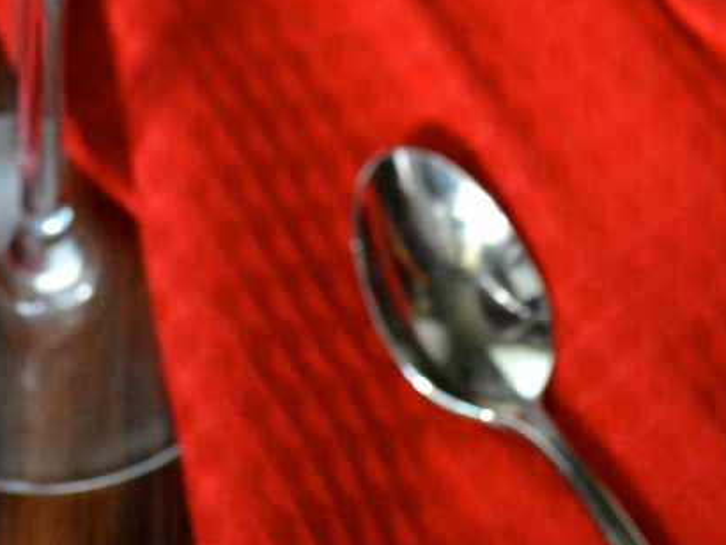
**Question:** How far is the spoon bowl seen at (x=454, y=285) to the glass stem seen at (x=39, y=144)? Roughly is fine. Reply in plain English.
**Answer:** Measured in 3D, the distance from the spoon bowl seen at (x=454, y=285) to the glass stem seen at (x=39, y=144) is 65 mm.

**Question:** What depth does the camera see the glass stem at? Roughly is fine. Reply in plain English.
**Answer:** Relative to the camera, the glass stem sits at a depth of 405 mm.

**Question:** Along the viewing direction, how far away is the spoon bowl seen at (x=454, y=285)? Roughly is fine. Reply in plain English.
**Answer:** From the lens, the spoon bowl seen at (x=454, y=285) is about 393 mm away.

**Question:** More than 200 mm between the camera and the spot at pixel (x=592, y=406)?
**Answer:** Yes.

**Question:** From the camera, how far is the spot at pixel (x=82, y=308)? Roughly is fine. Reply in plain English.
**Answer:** The range from the camera to the spot at pixel (x=82, y=308) is 426 mm.

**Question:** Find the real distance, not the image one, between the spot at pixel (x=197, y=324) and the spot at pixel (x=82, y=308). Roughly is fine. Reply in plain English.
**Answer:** In the real scene, the spot at pixel (x=197, y=324) and the spot at pixel (x=82, y=308) are separated by 45 mm, point to point.

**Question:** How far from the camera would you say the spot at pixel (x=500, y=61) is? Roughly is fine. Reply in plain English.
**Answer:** The distance from the camera to the spot at pixel (x=500, y=61) is 420 mm.

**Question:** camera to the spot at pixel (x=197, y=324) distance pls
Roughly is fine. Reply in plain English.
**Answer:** The depth at the spot at pixel (x=197, y=324) is 385 mm.

